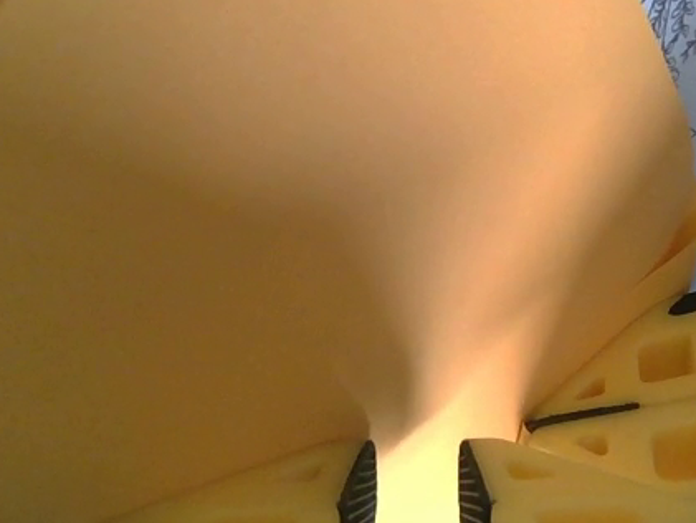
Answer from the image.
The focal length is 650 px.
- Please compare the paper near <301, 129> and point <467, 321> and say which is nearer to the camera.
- The paper near <301, 129>.
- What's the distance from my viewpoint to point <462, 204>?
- About 84 mm from the camera.
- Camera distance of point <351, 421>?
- Estimated at 89 mm.
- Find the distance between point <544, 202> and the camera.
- Close to 93 mm.
